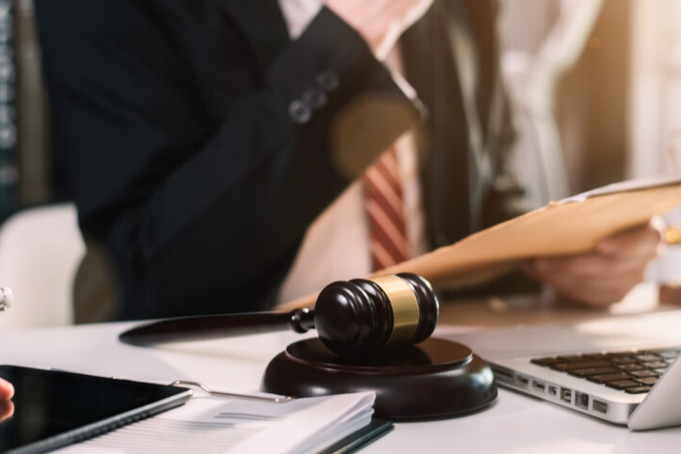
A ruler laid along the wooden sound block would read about 0.126 m.
